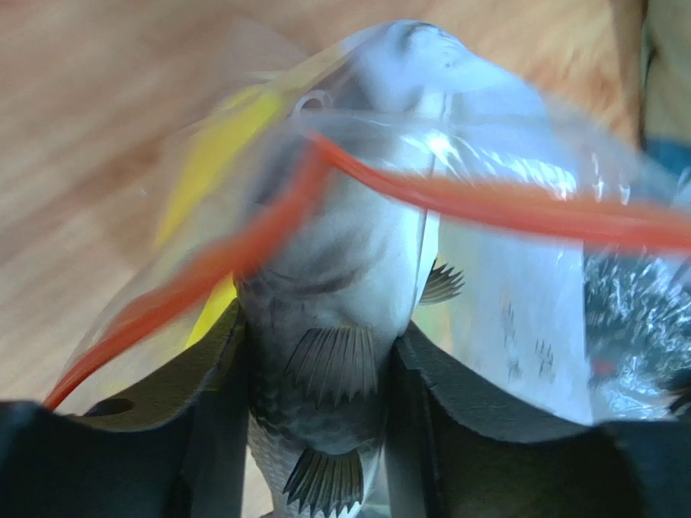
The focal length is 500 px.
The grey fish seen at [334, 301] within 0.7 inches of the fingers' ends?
no
